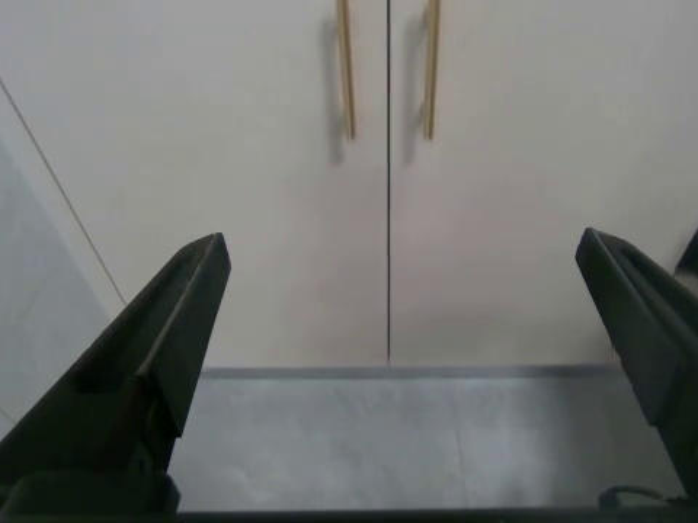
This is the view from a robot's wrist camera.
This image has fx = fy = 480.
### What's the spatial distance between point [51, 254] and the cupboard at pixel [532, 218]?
60.7 centimeters

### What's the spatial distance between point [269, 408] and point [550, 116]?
67.3 centimeters

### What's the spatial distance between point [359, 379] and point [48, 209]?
57.5 centimeters

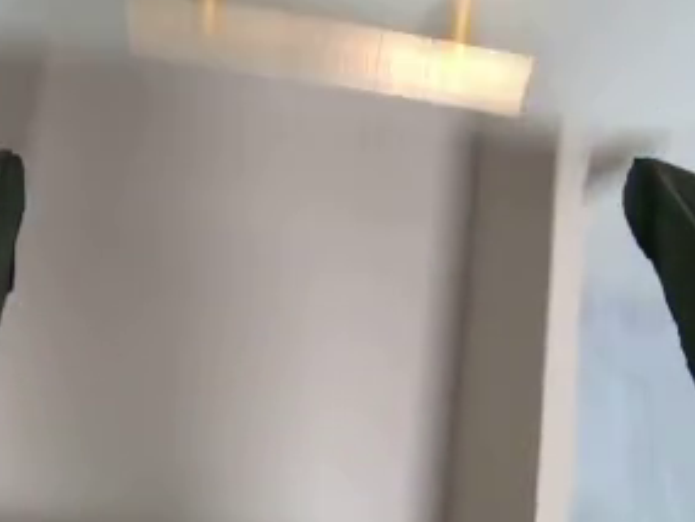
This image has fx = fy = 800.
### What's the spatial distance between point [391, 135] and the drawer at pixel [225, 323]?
17.8 centimeters

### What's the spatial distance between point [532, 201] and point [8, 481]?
37.4 centimeters

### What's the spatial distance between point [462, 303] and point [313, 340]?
11.0 centimeters

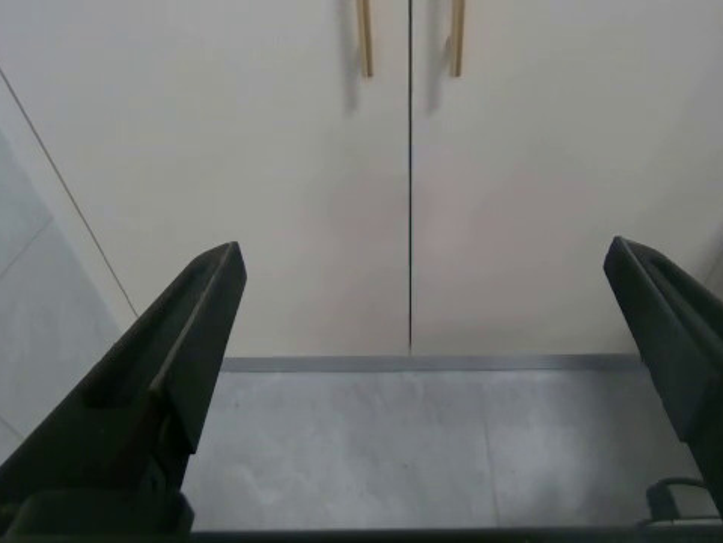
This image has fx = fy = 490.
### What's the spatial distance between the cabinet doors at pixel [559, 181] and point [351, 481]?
51.2 centimeters

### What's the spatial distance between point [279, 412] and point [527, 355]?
41.3 centimeters

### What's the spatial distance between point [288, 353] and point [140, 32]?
46.8 centimeters

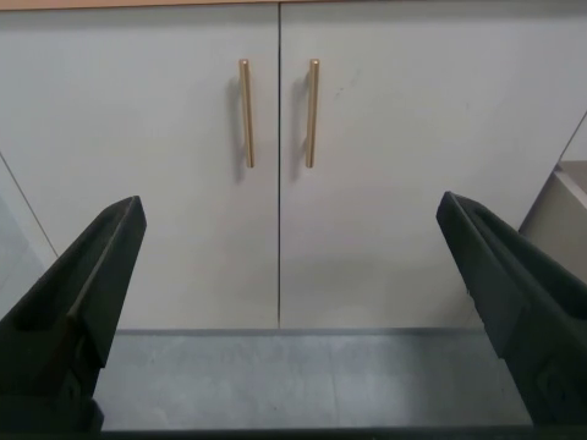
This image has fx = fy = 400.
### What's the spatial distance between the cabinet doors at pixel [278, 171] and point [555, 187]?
42.0 centimeters

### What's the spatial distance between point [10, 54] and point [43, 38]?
4.8 centimeters

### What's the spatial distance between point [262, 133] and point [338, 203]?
17.0 centimeters

